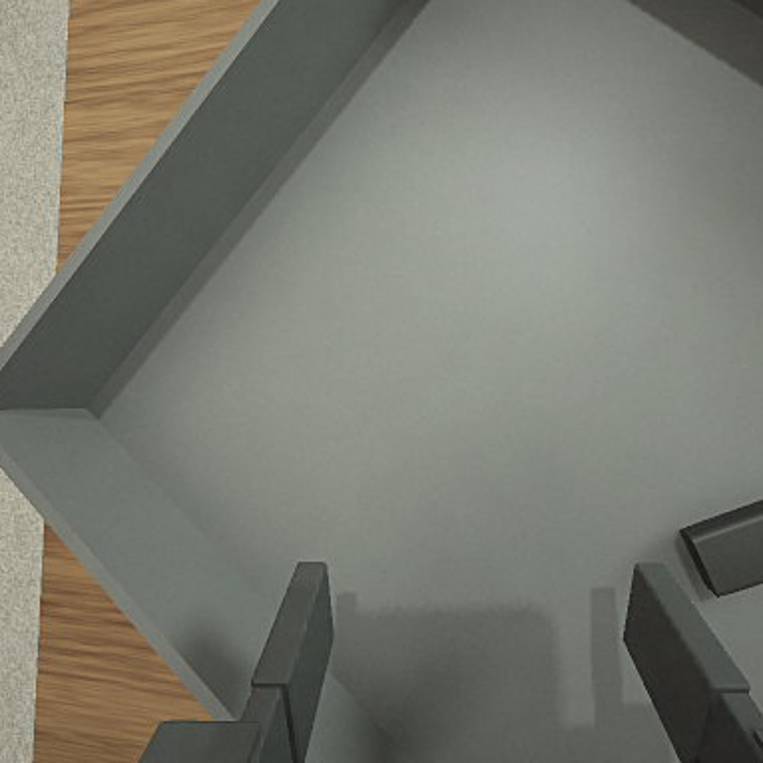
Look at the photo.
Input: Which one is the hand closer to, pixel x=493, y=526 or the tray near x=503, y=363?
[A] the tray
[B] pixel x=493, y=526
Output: [B] pixel x=493, y=526
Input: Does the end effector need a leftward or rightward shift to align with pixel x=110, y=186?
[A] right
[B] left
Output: [B] left
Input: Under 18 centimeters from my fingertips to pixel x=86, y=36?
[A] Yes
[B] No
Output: [B] No
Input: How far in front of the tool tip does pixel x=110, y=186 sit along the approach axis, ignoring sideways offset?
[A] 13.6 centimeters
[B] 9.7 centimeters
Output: [B] 9.7 centimeters
